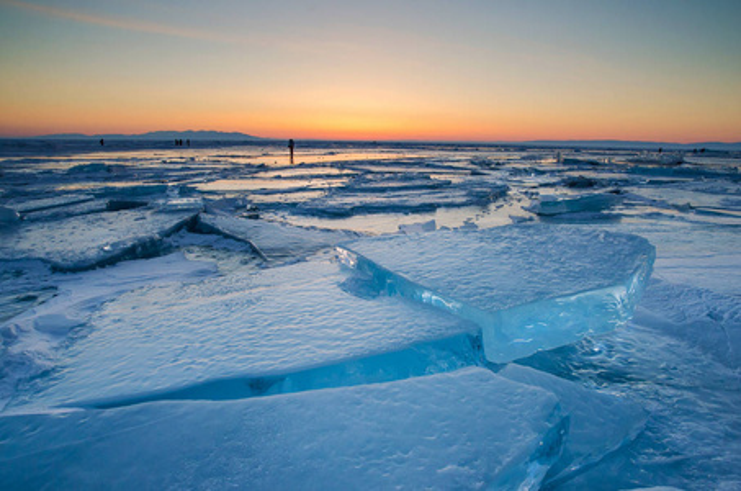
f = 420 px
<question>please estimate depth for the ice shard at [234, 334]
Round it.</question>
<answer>1.7 metres</answer>
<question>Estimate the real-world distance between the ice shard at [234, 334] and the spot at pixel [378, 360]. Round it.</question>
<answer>0.6 metres</answer>
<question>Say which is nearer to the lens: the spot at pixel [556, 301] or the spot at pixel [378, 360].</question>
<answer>the spot at pixel [378, 360]</answer>
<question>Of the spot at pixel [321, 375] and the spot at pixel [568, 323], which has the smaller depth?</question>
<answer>the spot at pixel [321, 375]</answer>
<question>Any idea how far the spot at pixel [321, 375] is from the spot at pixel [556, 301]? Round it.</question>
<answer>1.0 metres</answer>
